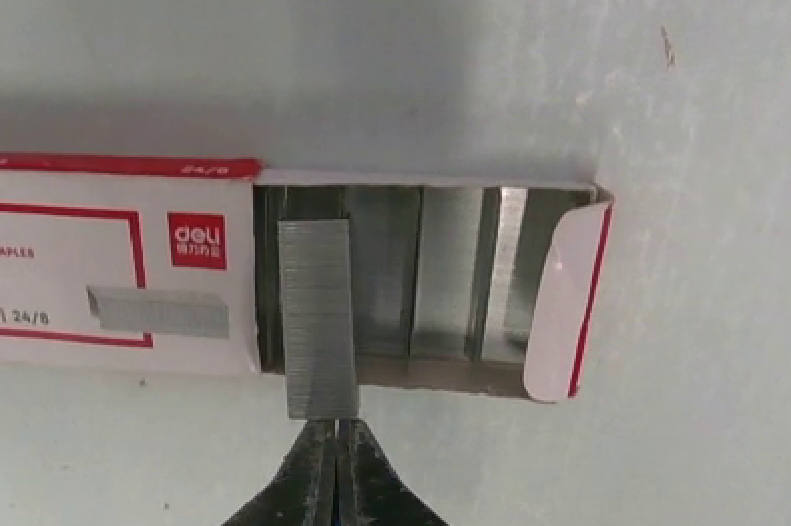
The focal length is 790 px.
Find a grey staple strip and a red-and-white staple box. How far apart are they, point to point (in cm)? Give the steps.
Grey staple strip: pixel (318, 316), depth ≈ 13.6 cm
Red-and-white staple box: pixel (97, 288), depth ≈ 14.0 cm
Difference across the image ≈ 4.0 cm
Depth difference = 14.0 − 13.6 = 0.4 cm
Straight-line distance = √(difference across the image² + depth difference²) = √(4.0² + 0.4²) = 4.0 cm
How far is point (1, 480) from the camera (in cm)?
18.0
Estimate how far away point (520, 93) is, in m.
0.124
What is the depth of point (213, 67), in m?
0.128
